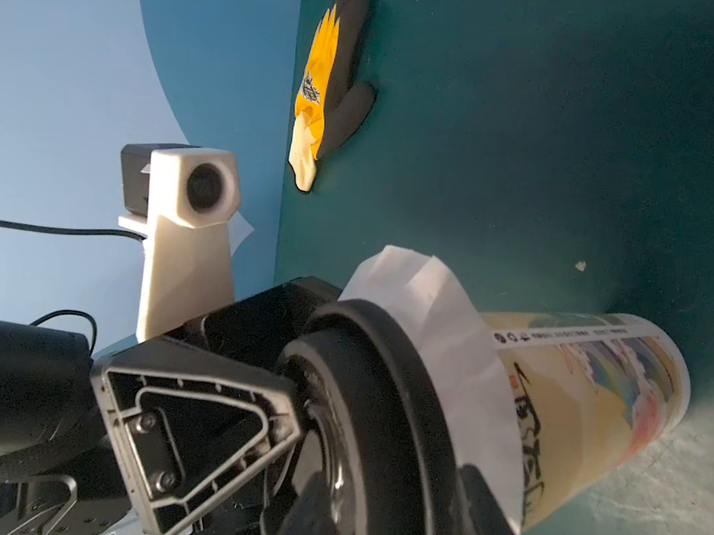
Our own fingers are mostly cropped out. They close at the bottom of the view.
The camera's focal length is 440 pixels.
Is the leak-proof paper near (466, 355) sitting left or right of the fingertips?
right
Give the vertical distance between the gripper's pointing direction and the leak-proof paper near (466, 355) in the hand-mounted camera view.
up by 1.1 centimetres
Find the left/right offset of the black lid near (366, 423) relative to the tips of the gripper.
left by 0.9 centimetres
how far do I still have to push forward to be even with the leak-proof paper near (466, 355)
3.7 centimetres
